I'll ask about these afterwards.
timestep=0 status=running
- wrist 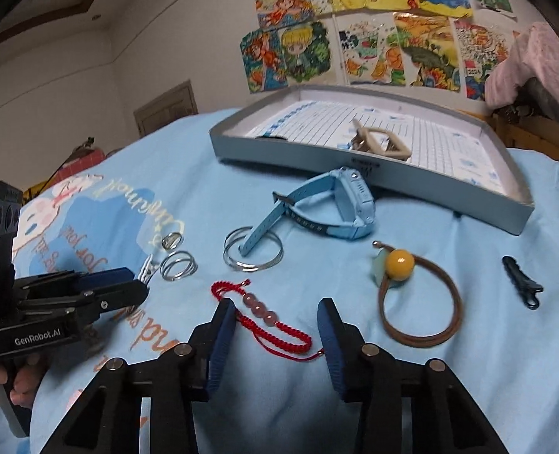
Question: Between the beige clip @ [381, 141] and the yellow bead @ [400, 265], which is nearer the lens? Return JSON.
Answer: {"estimate": "yellow bead"}

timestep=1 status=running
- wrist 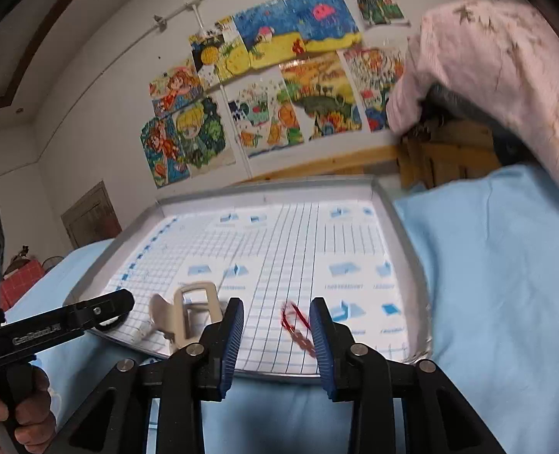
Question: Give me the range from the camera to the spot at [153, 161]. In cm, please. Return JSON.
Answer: {"estimate_cm": 112.8}

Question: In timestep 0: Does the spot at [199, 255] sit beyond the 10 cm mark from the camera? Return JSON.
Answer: {"estimate": true}

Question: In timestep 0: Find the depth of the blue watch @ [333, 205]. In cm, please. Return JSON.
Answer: {"estimate_cm": 20.0}

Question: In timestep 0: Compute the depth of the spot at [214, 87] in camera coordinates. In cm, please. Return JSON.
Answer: {"estimate_cm": 126.9}

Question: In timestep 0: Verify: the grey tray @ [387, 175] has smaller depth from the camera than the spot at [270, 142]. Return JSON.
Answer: {"estimate": true}

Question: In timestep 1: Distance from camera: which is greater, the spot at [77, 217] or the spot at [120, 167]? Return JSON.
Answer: {"estimate": "spot at [77, 217]"}

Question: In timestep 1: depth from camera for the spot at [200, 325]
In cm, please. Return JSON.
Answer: {"estimate_cm": 16.8}

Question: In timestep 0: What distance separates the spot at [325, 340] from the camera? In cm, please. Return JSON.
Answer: {"estimate_cm": 9.2}

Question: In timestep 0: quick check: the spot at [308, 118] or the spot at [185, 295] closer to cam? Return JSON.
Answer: {"estimate": "spot at [185, 295]"}

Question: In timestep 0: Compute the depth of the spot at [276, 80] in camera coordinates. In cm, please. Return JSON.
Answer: {"estimate_cm": 107.2}

